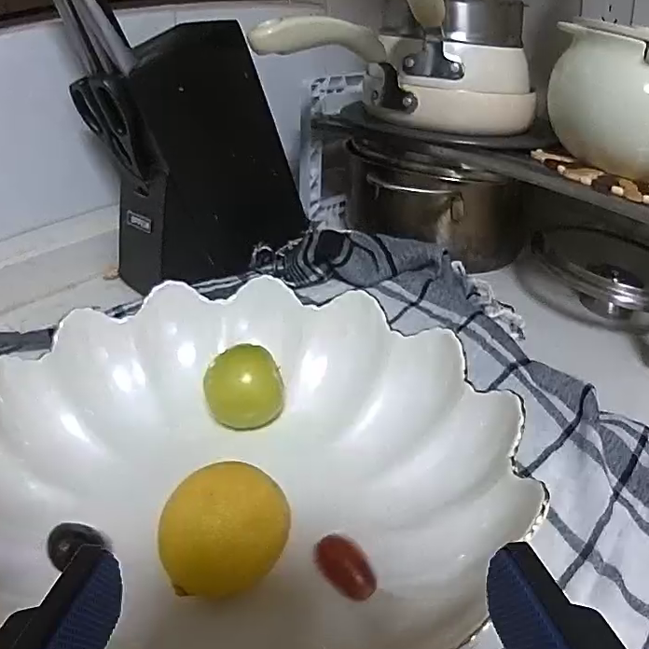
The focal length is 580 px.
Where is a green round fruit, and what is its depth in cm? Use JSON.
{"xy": [241, 385], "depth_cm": 31.9}
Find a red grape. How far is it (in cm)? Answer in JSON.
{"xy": [347, 567], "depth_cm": 25.5}
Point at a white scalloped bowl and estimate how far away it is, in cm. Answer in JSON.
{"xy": [389, 444], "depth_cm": 32.0}
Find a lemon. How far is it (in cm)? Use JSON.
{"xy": [223, 530], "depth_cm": 22.4}
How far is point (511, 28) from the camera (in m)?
0.428
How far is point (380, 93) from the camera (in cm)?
47.9
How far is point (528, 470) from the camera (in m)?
0.318
